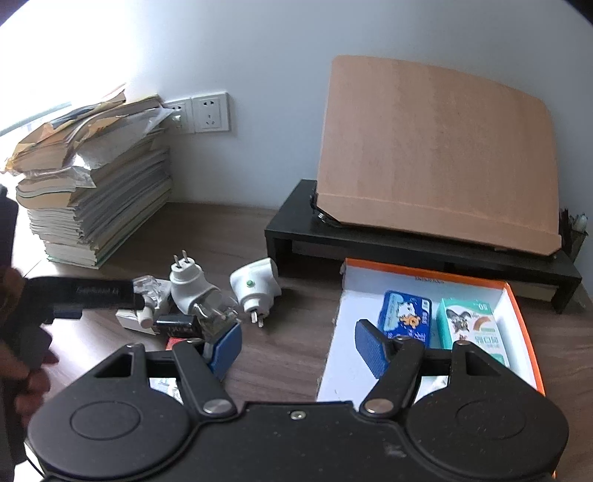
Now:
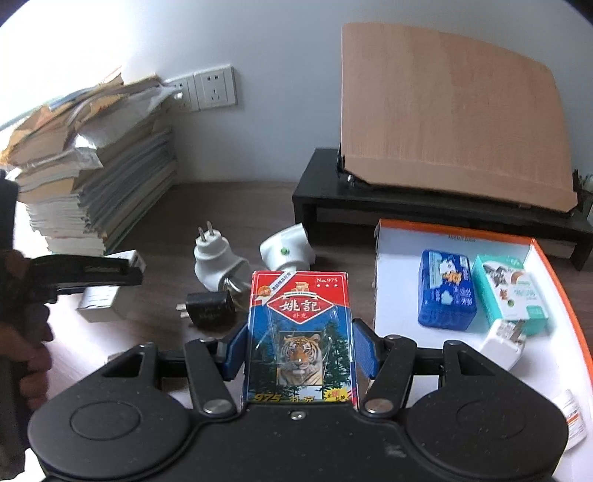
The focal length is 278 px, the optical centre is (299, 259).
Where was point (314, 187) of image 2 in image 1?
[287, 222]
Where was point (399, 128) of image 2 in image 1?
[376, 167]
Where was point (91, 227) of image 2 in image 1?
[84, 239]
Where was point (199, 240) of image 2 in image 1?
[174, 266]
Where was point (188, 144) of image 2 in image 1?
[183, 165]
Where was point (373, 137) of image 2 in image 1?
[349, 176]
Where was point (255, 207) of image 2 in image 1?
[238, 234]
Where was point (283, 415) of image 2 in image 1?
on the gripper
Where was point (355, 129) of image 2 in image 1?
[332, 167]
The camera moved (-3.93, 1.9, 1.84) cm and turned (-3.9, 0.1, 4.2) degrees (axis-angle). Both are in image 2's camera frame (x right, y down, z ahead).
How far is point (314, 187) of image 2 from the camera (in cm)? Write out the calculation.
In image 1: (287, 222)
Lens distortion: small
With the camera's turn undone = (287, 222) rotated by (3.9, -0.1, -4.2) degrees = (283, 204)
Shift in x = 283 - 314 = -31 px
Pixels from centre = 283 - 299 = -16 px
Depth = (focal length * move right - pixels from centre * move ahead) / shift = (278 * (-3.93) - (-16) * 1.84) / (-31) = (-1092.54 - (-29.44)) / (-31) = -1063.1 / (-31) = 34.3 cm
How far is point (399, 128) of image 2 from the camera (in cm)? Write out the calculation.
In image 1: (376, 167)
Lens distortion: too large to triangulate
Depth ~ 31.7 cm
